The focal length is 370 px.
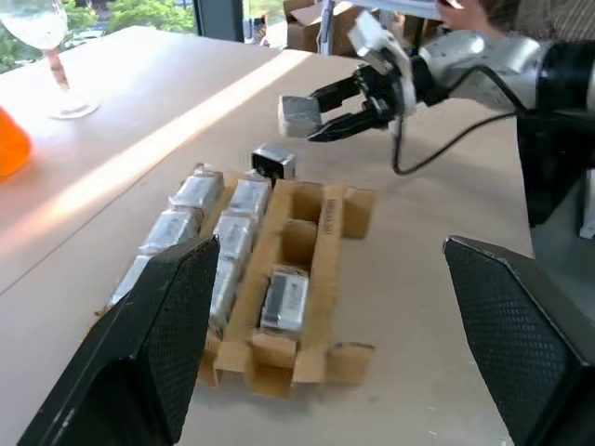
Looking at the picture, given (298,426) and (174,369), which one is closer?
(174,369)

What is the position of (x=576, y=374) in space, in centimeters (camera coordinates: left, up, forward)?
(-4.3, -2.3, 5.6)

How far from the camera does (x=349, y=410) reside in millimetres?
213

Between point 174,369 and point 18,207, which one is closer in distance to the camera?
point 174,369

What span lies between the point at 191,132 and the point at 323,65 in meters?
0.292

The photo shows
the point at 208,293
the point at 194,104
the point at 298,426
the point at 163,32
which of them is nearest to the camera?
the point at 208,293

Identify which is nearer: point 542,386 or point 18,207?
point 542,386

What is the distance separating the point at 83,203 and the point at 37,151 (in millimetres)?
139

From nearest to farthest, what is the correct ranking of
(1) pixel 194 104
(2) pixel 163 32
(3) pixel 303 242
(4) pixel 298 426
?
(4) pixel 298 426 < (3) pixel 303 242 < (1) pixel 194 104 < (2) pixel 163 32

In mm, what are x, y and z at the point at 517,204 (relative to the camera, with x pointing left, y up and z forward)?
(-218, 20, 359)

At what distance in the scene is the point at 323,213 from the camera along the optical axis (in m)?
0.295

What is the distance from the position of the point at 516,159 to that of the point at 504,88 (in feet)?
0.445

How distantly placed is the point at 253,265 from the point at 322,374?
0.285 feet

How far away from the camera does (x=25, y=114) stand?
0.488 meters

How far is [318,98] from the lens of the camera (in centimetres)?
39.0

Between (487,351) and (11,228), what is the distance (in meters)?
0.382

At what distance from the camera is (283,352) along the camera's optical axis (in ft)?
0.693

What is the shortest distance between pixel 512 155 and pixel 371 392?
344 millimetres

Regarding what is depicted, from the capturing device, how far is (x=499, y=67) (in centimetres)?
31.4

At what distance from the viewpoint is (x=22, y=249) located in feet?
0.984

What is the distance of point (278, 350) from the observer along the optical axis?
0.693ft

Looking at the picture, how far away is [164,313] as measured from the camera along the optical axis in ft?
0.215

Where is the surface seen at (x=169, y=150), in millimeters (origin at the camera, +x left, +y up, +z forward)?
(147, 85, 419)
